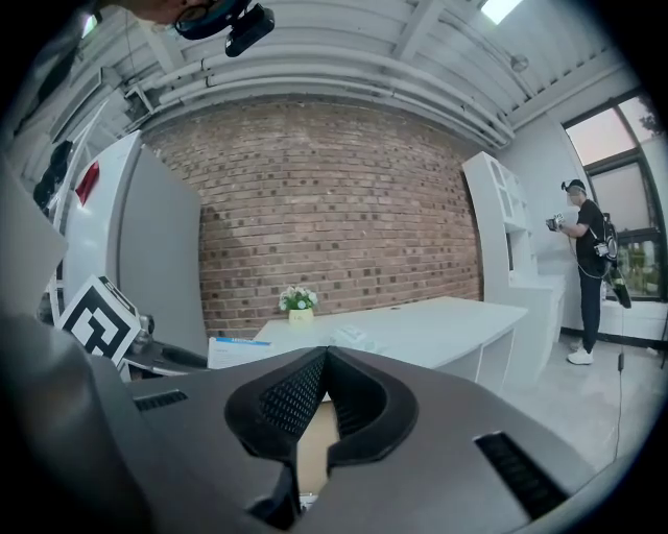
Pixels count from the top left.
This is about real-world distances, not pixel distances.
- Please compute the straight-line distance between pixel (424, 203) and pixel (386, 308).
- Measured point to point, pixel (424, 203) and pixel (386, 308) are 32.1 inches apart.
- depth of pixel (356, 247)
- Measured from the camera, pixel (356, 247) is 36.6 inches away.
- dist pixel (356, 247) to pixel (455, 353)?
- In the real scene, pixel (356, 247) and pixel (455, 353) are separated by 28.2 inches, point to point.
- nearer the camera? pixel (455, 353) or pixel (330, 124)
- In this photo, of pixel (455, 353) and pixel (330, 124), the one closer to the camera is pixel (455, 353).
- Give me the depth of pixel (424, 203).
- From the lens, pixel (424, 203) is about 40.9 inches away.
- Is it pixel (473, 334) or pixel (386, 308) that's farther from the camera?
- Between pixel (386, 308) and pixel (473, 334), the one that lies farther from the camera is pixel (386, 308).
- Need depth of pixel (367, 164) from the camera.
- The distance between the camera and pixel (367, 164) comes out to 37.9 inches.
